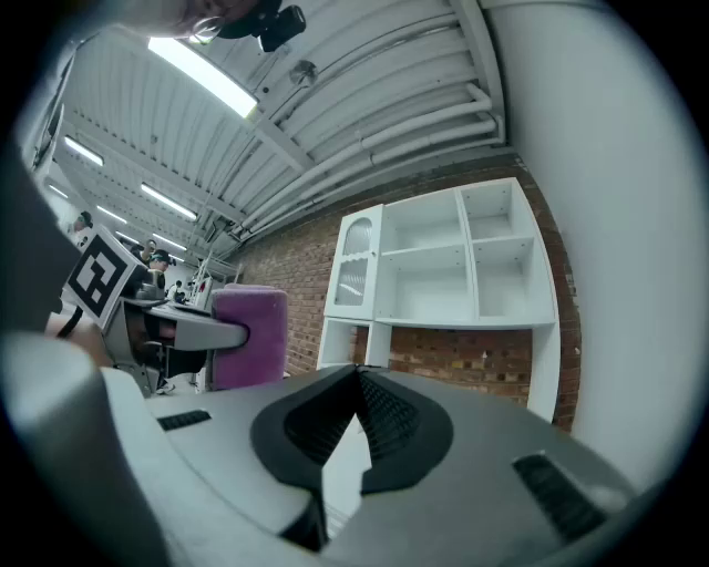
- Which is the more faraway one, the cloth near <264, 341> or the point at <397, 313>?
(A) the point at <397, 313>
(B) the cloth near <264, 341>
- A
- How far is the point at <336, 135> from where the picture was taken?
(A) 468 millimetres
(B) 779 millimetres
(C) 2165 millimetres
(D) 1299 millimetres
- D
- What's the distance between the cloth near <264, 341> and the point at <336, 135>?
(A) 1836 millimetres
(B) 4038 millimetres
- A
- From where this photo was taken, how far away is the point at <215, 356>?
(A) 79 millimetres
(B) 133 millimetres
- B
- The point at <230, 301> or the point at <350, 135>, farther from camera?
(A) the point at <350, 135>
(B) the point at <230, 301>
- A
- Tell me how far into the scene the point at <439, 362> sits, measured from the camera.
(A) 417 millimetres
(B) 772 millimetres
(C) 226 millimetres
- B
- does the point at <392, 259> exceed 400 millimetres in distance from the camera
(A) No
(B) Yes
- B
